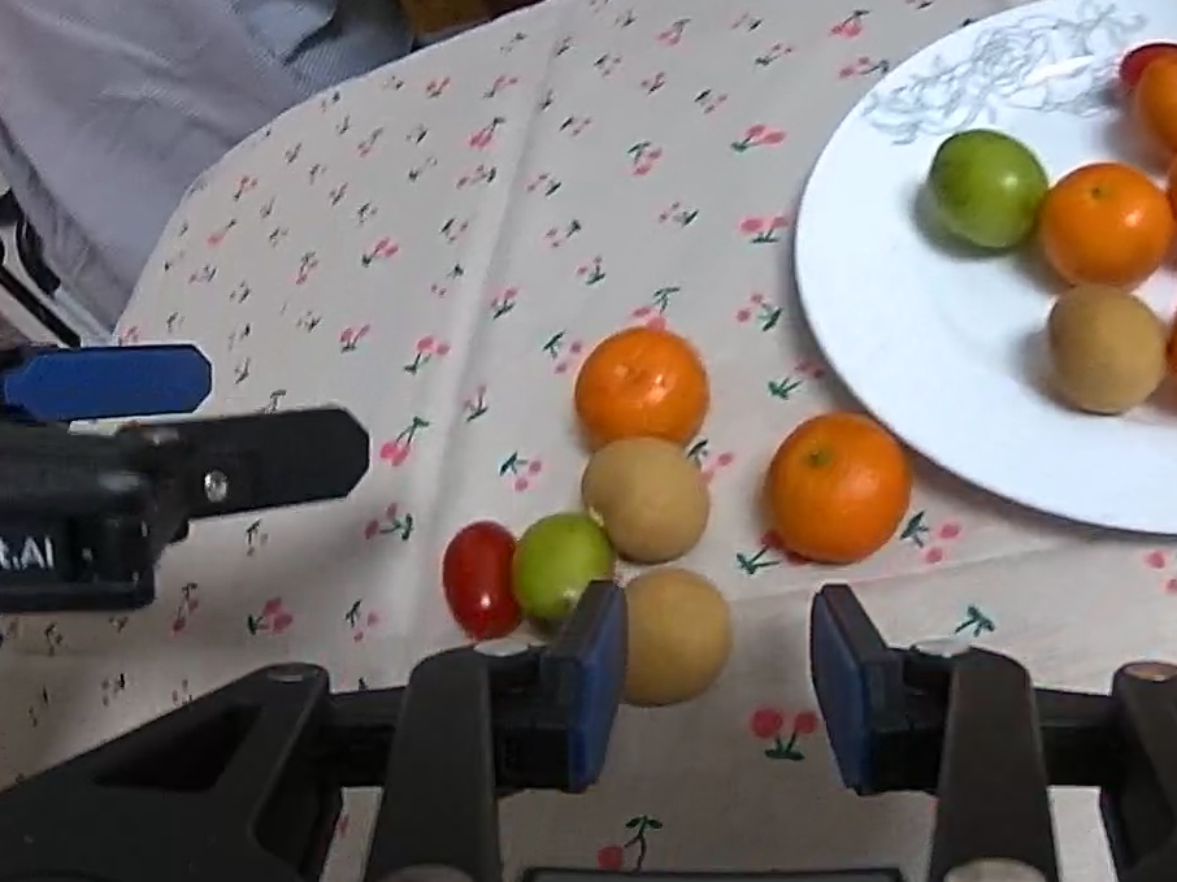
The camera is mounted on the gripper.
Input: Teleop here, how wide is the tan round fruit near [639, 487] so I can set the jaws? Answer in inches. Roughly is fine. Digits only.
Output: 1
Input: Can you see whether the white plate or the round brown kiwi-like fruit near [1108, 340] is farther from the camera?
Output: white plate
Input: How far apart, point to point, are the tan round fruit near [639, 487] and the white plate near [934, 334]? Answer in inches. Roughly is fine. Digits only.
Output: 3
